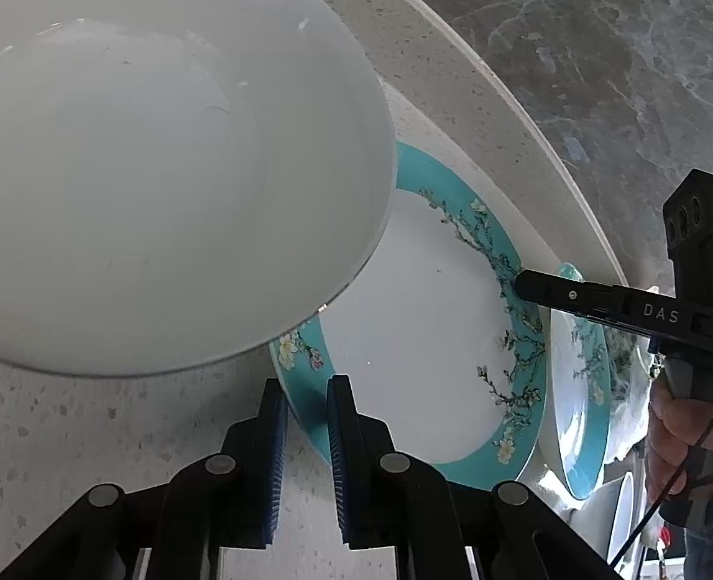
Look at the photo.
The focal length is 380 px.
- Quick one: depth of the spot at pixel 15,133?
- 9.2 cm.
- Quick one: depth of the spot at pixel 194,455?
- 11.9 cm.
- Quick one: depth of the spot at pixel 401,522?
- 6.9 cm.
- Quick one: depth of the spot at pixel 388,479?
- 7.6 cm.
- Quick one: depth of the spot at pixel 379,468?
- 7.9 cm.
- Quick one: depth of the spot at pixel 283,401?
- 11.5 cm.
